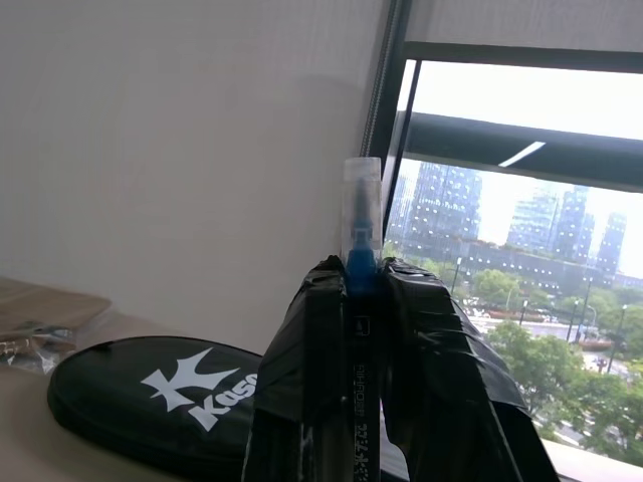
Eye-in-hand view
Query: Camera distance of pixel (146, 219)? Roughly is fine.
Result: It's roughly 81 centimetres from the lens.
Query: depth check: pixel (370, 258) vs pixel (431, 345), which is farther
Result: The more distant is pixel (370, 258).
Query: how much behind pixel (399, 274) is pixel (43, 54)
Roughly is fine.
Result: Around 75 centimetres deeper.
Query: Estimate the camera's range to pixel (105, 140). Roughly is fine.
Result: Its depth is about 82 centimetres.
Query: Please verify whether the lens is less than 40 centimetres from pixel (87, 62).
Result: No
